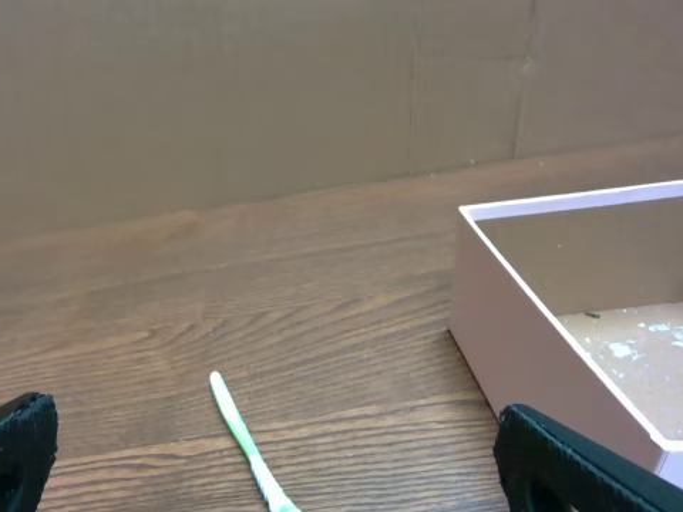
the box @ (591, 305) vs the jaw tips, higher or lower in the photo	higher
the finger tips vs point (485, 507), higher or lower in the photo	higher
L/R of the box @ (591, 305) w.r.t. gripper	right
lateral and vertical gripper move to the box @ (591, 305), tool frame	23.7 cm right / 11.1 cm down
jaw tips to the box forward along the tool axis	22.3 cm
